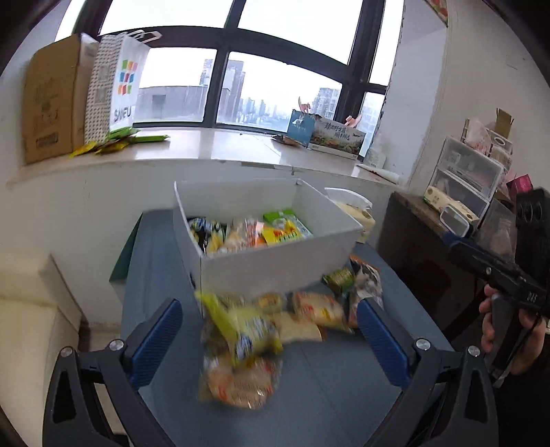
Query: depth from camera for the spot at pixel [375, 320]
Roughly is fine. Tell me briefly.
Result: Roughly 9 centimetres from the viewpoint.
Query: The spot at pixel [282, 271] nearer to the lens than the spot at pixel [170, 244]? (yes/no)
Result: Yes.
Query: Which of the spot at pixel [255, 272] and the spot at pixel [114, 365] is at the greater distance from the camera? Tell me briefly.
Result: It would be the spot at pixel [255, 272].
Query: Tell which is farther away: the spot at pixel [177, 100] or the spot at pixel [287, 183]. Tell me briefly.
Result: The spot at pixel [177, 100] is more distant.
Query: Please compute the straight-line distance between the spot at pixel [287, 183] and the spot at pixel [282, 271]. Roughly is fine. Tell me briefly.
Result: Around 24 centimetres.
